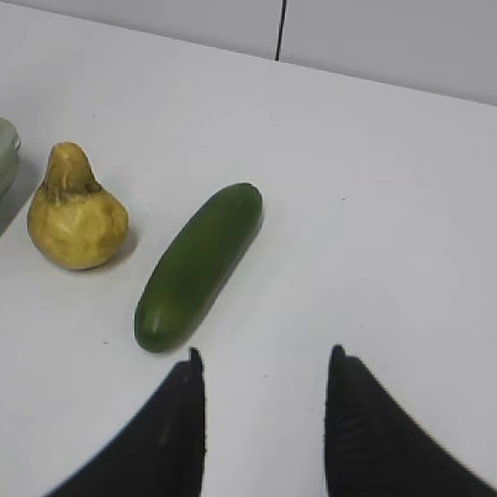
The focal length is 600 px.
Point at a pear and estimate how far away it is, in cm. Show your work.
Pixel: (77, 212)
Edges: (44, 177), (107, 263)
Size in pixels = √((107 - 44)² + (263 - 177)²) = 107 px
Real size ≈ 7.4 cm
Distance = focal length × real size / size in pixels = 600 × 7.4 / 107 = 41.5 cm
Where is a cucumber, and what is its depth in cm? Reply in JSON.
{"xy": [199, 264], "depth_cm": 43.0}
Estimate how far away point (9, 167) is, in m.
0.467
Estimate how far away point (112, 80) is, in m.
0.646
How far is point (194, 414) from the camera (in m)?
0.100
